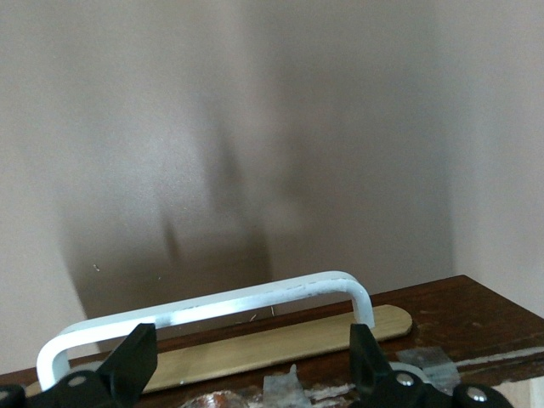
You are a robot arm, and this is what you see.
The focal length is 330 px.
Prompt: Distance of the spot at pixel 236,293 relative to the spot at pixel 524,333? (Unit: centimetres)
Response: The distance of the spot at pixel 524,333 from the spot at pixel 236,293 is about 15.5 centimeters.

Prompt: ok so the spot at pixel 524,333 and the spot at pixel 320,207, which one is further away from the camera in this shot
Response: Of the spot at pixel 524,333 and the spot at pixel 320,207, the more distant from the viewpoint is the spot at pixel 320,207.

Prompt: Tell me how far into the scene the spot at pixel 129,230 sits, measured from the camera. (Unit: centimetres)
Response: The spot at pixel 129,230 is at a depth of 29.3 centimeters.

Prompt: The spot at pixel 278,238 or the spot at pixel 236,293: which one is farther away from the camera?
Response: Of the spot at pixel 278,238 and the spot at pixel 236,293, the camera is farther from the spot at pixel 278,238.

Prompt: The spot at pixel 74,78 to the spot at pixel 300,145, how far? (Unit: centimetres)
Response: Between the spot at pixel 74,78 and the spot at pixel 300,145, the distance is 19.2 centimeters.

